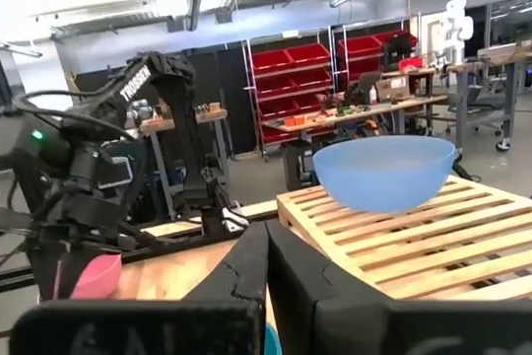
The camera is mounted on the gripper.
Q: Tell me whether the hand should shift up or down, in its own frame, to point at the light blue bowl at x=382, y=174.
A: To aim directly at the light blue bowl at x=382, y=174, the end effector must shift, in its own frame, down.
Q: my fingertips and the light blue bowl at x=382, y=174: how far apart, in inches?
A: Around 11.2 inches to the light blue bowl at x=382, y=174.
